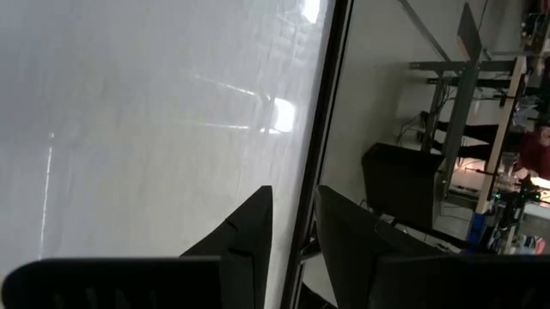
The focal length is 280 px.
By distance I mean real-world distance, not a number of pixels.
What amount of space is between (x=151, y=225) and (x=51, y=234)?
71 mm

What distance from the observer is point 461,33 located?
3.47 m

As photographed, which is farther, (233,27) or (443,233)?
(443,233)

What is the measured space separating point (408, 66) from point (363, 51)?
0.88 metres

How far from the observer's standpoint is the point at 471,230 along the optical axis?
270.6 centimetres

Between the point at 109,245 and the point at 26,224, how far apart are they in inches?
2.30

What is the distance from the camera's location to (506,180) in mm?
2326

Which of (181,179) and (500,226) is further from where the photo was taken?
(500,226)

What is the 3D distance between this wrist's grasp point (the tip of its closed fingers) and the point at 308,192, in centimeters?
29.4

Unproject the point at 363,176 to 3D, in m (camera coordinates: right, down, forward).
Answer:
(0.783, 0.200, 2.430)

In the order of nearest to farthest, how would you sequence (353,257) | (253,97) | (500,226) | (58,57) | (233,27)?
(353,257) < (58,57) < (233,27) < (253,97) < (500,226)

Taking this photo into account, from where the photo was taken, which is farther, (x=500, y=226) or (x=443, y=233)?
(x=443, y=233)

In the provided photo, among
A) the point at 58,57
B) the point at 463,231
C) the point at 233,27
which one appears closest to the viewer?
the point at 58,57

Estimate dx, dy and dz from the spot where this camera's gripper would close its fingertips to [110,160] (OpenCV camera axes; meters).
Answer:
(-0.134, -0.013, 0.102)

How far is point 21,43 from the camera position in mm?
164

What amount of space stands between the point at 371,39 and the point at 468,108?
112.3 cm

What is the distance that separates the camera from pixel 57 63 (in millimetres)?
177

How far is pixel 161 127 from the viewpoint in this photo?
9.22 inches

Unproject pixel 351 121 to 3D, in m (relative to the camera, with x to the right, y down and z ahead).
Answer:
(0.575, -0.237, 2.085)

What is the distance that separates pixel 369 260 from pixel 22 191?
0.706 ft

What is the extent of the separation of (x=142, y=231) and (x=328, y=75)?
285 mm

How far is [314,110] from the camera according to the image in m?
0.38

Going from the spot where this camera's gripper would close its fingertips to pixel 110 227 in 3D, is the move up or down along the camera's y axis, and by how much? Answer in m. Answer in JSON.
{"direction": "down", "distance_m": 0.040}

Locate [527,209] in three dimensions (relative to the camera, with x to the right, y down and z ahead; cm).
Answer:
(212.5, 46.7, 232.6)

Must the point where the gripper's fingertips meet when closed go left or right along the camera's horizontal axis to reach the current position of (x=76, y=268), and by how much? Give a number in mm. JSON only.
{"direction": "left", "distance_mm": 35}

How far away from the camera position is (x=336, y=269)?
0.09 m

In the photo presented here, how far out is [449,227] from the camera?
2728 millimetres
